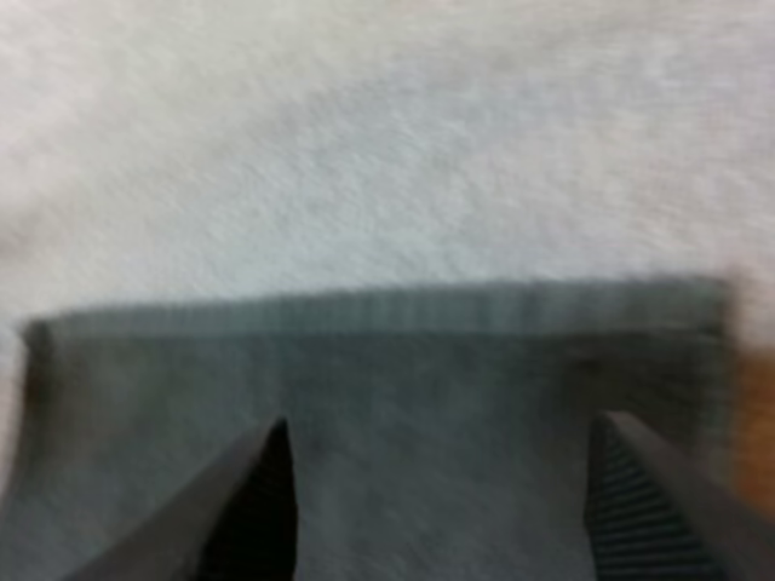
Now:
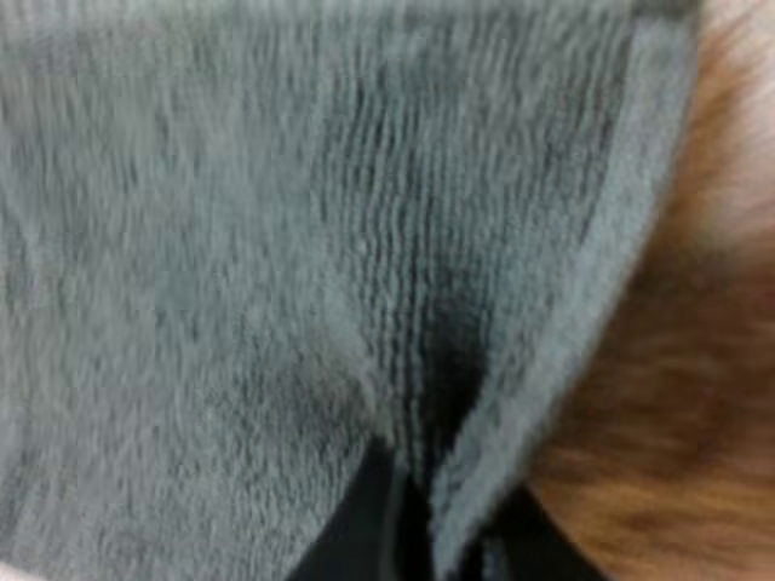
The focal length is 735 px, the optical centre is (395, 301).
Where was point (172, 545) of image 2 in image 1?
out of view
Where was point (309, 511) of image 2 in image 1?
out of view
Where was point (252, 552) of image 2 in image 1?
out of view
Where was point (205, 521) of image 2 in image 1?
out of view
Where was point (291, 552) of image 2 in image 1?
out of view
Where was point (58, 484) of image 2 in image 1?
out of view
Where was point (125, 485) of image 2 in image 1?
out of view
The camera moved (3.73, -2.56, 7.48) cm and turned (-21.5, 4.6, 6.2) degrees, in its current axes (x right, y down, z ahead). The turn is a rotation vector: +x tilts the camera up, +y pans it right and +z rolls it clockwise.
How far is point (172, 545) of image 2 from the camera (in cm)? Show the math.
In image 1: out of view, so can't triangulate
Depth: about 17.2 cm
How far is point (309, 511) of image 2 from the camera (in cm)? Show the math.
In image 1: out of view, so can't triangulate
Depth: about 15.0 cm
